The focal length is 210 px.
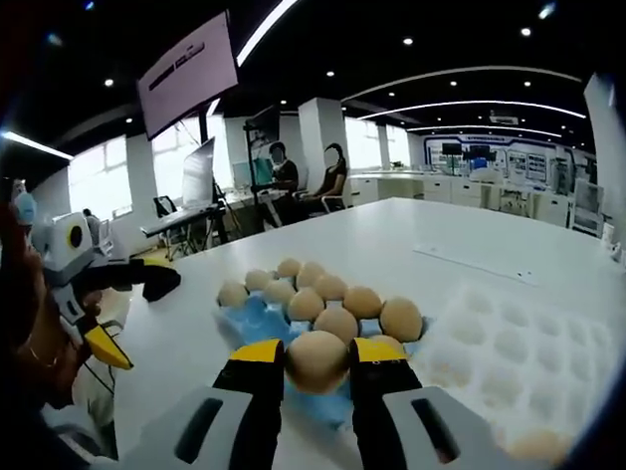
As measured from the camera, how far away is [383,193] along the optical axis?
3191 mm

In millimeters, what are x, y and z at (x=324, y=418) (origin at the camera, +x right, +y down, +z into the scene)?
(7, 125, 102)

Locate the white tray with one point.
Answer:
(513, 339)

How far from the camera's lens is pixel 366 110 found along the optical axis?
5.184m

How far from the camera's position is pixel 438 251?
393mm

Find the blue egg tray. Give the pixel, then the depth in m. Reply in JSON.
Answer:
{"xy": [252, 320], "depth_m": 0.223}

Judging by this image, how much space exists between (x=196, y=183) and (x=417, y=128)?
7.178 metres

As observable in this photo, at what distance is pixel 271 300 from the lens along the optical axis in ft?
0.775

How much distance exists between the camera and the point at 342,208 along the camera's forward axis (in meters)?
2.382

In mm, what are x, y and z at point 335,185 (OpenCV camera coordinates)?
(255, -553, 2306)

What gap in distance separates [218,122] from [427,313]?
5.129 m

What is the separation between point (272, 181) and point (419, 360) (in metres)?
1.844

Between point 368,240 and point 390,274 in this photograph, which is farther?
point 368,240

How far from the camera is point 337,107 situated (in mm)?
4258

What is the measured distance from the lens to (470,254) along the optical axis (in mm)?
354

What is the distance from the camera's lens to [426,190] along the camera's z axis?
246.5 cm

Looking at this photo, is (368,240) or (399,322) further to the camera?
(368,240)

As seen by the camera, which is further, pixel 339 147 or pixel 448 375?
pixel 339 147

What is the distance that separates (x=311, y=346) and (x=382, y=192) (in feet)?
10.999
